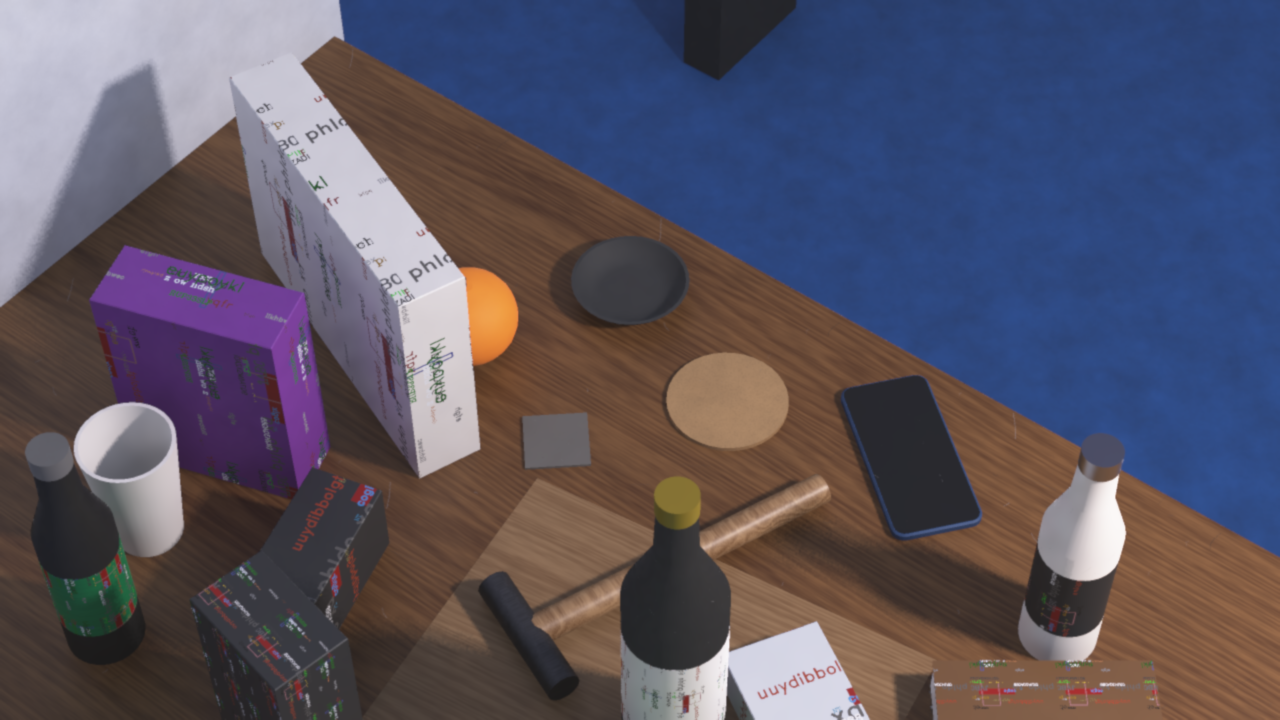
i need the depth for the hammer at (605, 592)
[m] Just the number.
1.79
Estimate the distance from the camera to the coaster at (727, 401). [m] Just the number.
1.93
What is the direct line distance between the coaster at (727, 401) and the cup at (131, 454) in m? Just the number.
0.48
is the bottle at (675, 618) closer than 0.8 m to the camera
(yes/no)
no
